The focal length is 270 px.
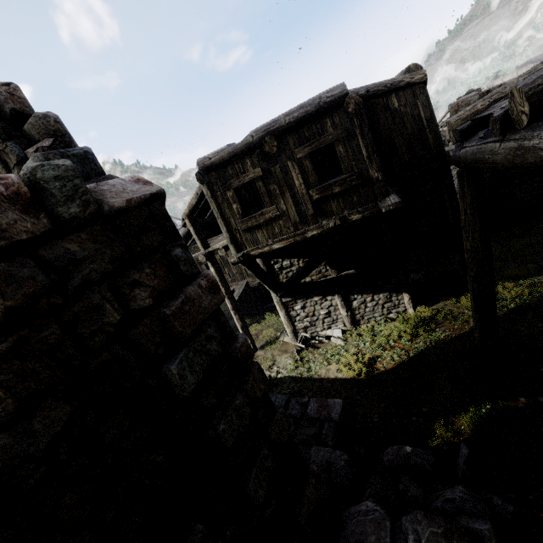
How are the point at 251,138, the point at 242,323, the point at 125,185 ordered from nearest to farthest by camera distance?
the point at 125,185, the point at 251,138, the point at 242,323

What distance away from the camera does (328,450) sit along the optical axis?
561cm

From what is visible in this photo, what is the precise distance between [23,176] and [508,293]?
471 inches

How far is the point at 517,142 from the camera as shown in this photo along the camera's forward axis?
3053 millimetres

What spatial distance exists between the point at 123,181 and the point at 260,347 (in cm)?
1184

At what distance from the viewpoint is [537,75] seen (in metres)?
2.79

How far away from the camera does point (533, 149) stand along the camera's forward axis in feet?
9.18

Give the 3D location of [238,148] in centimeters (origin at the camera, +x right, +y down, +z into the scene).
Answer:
(-90, -339, 746)

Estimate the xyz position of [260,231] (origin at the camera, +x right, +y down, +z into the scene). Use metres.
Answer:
(-0.33, -1.24, 8.32)

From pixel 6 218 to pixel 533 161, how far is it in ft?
15.1

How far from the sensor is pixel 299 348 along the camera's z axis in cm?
1170

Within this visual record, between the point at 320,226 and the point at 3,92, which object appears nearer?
the point at 3,92

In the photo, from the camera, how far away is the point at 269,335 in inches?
553

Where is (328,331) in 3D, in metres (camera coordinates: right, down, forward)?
(2.43, 2.54, 11.52)

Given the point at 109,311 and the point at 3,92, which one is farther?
the point at 3,92

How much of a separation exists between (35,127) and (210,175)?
5.42 m

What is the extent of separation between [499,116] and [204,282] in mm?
3972

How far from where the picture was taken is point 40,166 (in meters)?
1.82

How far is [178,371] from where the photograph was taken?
237 centimetres

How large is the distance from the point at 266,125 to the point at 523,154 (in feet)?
18.8

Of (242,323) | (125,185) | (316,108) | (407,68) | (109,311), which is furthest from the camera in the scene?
(242,323)

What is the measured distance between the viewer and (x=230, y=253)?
13.9 m

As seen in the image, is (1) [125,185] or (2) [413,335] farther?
(2) [413,335]
